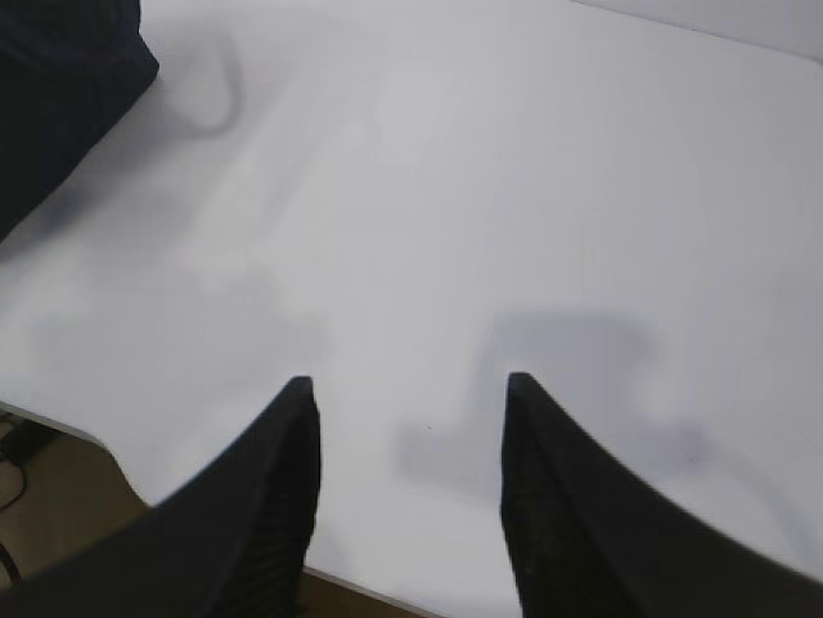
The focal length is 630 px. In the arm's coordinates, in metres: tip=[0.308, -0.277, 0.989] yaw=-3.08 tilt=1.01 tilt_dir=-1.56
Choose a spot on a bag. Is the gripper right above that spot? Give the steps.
Bag: at (79, 65)
Going straight down, the gripper lands at: (368, 592)
Offset right in the picture ≈ -0.162 m
Offset up in the picture ≈ 0.244 m
Picture right, in the arm's axes = (cos(yaw), sin(yaw)) = (cos(-3.08), sin(-3.08)) = (-0.998, -0.062)
Picture up, in the arm's axes = (-sin(yaw), cos(yaw)) = (0.062, -0.998)
Move = offset right × picture right + offset up × picture up = -0.162 × (-0.998, -0.062) + 0.244 × (0.062, -0.998) = (0.177, -0.233) m
New position = tip + move = (0.308, -0.277) + (0.177, -0.233) = (0.485, -0.510) m
Length of the move = √(0.177² + (-0.233)²) = 0.293 m
Lined up (within 0.02 m)? 0.293 ≥ 0.02, so no
